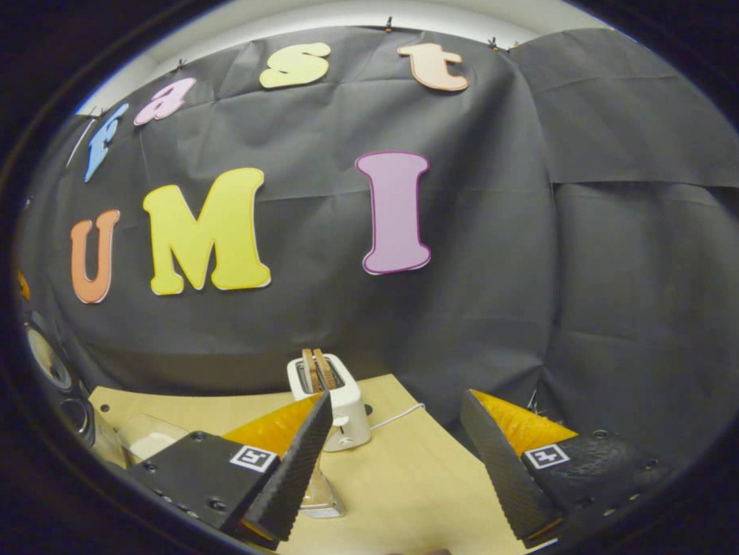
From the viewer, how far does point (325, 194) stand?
56.0cm

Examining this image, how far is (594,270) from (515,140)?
1.461ft

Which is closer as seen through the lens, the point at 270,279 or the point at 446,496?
the point at 446,496

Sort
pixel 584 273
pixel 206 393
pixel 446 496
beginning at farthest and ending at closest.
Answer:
pixel 206 393
pixel 584 273
pixel 446 496

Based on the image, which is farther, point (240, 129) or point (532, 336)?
point (532, 336)

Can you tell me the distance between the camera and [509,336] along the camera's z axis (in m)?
0.62

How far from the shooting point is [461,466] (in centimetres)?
34.2

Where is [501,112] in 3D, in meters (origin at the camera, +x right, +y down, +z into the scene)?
(0.360, -0.557, 0.552)

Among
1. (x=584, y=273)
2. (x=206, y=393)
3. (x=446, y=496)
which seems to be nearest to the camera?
(x=446, y=496)

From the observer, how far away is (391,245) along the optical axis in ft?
1.93

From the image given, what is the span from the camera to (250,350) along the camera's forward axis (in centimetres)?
57.5

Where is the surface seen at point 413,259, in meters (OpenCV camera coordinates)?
(0.101, -0.048, 0.603)

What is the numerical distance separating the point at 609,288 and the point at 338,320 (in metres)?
0.67

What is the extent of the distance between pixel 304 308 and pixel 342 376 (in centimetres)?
19.4

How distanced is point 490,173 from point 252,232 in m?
0.60

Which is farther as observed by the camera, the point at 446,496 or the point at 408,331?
the point at 408,331

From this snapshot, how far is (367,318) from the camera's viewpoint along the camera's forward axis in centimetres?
63.0

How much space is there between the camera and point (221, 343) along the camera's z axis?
557 mm

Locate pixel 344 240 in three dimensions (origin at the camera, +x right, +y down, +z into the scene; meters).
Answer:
(-0.054, -0.093, 0.572)

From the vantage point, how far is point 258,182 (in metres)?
0.53

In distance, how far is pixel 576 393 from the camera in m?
0.49

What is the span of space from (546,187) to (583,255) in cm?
23.2

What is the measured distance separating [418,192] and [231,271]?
0.47 meters
